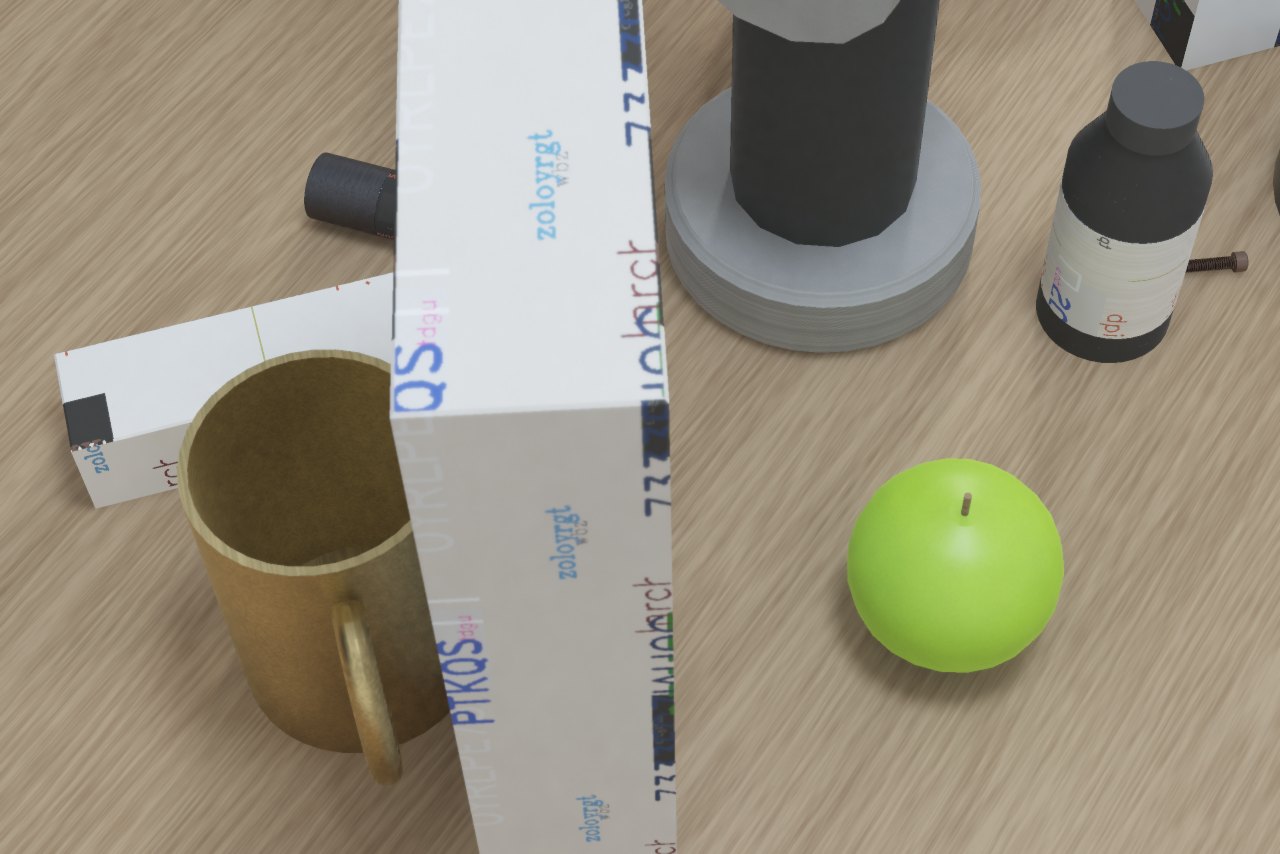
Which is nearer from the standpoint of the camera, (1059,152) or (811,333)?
(811,333)

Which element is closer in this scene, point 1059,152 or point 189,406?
point 189,406

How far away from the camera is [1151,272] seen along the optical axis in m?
0.747

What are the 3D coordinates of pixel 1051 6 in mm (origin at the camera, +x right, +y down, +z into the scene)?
(170, -173, 893)

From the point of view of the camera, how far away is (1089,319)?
0.773 metres

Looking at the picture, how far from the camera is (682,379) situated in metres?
0.791

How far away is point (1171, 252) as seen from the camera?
74.2cm

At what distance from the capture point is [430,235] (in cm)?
44.5

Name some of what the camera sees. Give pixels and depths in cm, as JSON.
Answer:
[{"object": "bolt", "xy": [1221, 263], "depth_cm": 80.9}]

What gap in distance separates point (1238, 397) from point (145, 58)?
1.490 ft

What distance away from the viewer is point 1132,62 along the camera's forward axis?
87.4 centimetres

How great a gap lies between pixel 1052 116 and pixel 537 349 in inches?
18.93

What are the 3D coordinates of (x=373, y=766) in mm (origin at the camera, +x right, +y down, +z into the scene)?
(-79, 100, 639)

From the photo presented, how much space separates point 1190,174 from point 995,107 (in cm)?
15.3

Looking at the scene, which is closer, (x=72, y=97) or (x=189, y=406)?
(x=189, y=406)

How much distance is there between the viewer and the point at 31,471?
0.774 meters

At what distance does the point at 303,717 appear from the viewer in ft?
2.273

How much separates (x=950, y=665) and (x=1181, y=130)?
18.9 centimetres
